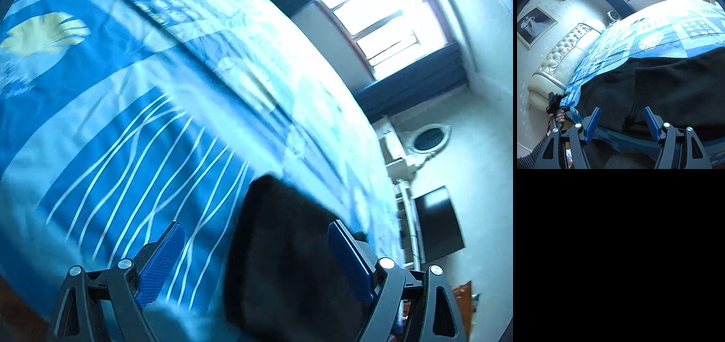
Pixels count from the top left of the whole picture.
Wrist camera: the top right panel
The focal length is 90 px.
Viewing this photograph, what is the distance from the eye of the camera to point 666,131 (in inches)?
2.43

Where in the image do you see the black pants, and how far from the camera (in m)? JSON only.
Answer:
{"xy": [670, 88], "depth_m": 0.137}

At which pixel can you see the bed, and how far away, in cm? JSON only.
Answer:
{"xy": [649, 34], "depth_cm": 34.3}

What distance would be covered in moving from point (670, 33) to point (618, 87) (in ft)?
0.984

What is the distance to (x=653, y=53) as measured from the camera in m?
0.255

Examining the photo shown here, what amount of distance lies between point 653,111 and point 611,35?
3.258ft

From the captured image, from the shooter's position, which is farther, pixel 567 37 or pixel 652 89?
pixel 567 37

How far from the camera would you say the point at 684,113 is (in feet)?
0.310

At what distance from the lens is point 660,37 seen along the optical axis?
27.5cm

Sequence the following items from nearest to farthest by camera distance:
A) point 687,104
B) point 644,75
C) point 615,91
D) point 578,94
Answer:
point 687,104
point 644,75
point 615,91
point 578,94

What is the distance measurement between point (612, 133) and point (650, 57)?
0.233 m

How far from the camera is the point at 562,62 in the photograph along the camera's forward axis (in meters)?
0.927

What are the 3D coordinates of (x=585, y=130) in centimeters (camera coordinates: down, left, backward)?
(4.5, 3.6, -6.9)

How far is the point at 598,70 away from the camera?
489mm

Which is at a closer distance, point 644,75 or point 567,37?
point 644,75

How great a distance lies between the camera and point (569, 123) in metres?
0.839

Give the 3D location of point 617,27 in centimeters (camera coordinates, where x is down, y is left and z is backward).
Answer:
(-84.3, 6.5, -104.3)

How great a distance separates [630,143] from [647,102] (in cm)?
10.5

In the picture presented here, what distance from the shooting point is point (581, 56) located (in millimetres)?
1116
